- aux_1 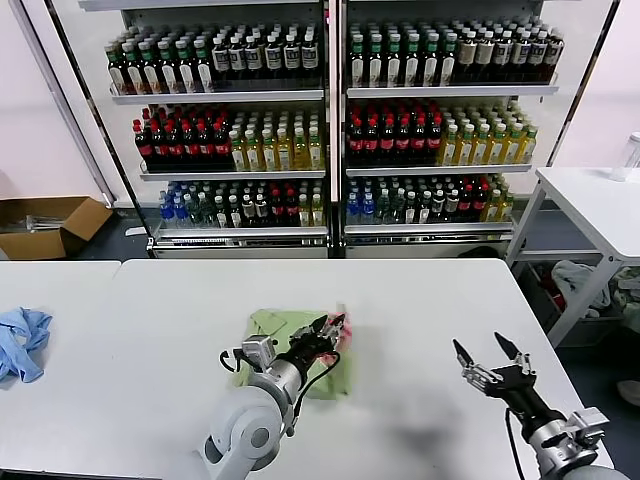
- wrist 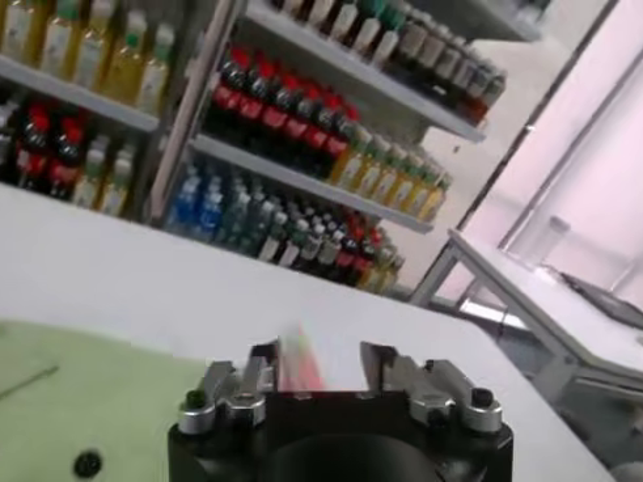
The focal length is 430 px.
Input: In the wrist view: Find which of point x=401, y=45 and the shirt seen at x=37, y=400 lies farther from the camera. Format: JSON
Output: {"result": "point x=401, y=45"}
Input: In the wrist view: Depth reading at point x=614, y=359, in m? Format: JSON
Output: {"result_m": 0.98}
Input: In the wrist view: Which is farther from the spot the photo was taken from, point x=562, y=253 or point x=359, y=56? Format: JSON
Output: {"result": "point x=562, y=253"}
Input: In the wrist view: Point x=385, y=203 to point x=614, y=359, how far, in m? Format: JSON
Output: {"result_m": 0.76}
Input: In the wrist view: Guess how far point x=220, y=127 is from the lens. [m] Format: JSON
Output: {"result_m": 1.18}
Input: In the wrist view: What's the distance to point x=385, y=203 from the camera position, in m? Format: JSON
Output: {"result_m": 1.46}
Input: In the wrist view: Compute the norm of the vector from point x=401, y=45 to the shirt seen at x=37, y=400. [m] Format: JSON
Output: {"result_m": 1.27}
